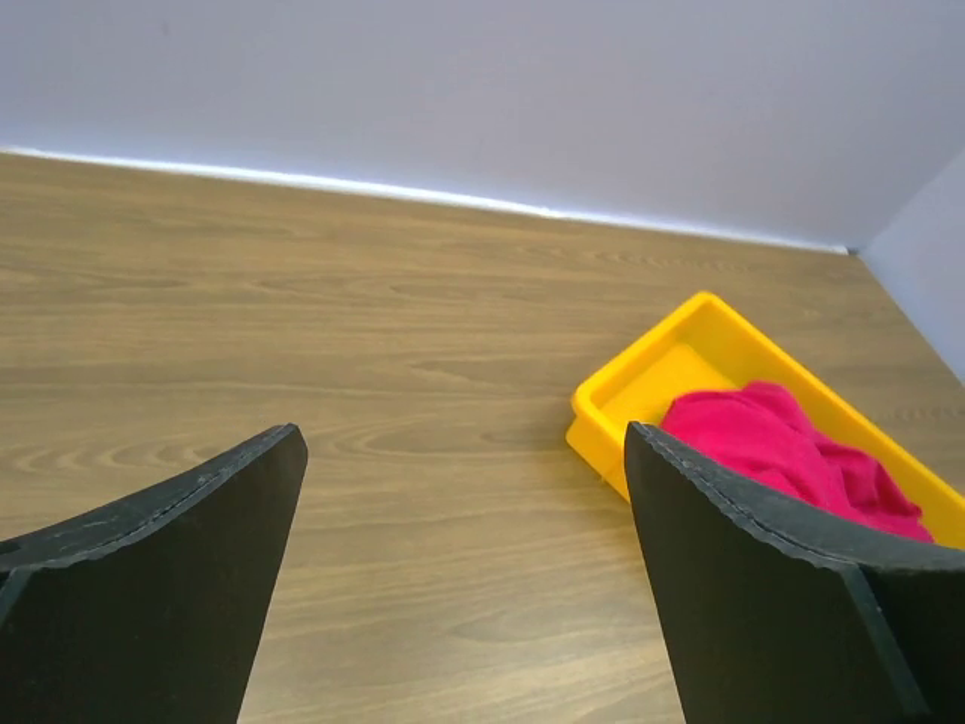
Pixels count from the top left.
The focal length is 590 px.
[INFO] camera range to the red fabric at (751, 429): 20 inches.
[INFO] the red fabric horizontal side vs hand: Right.
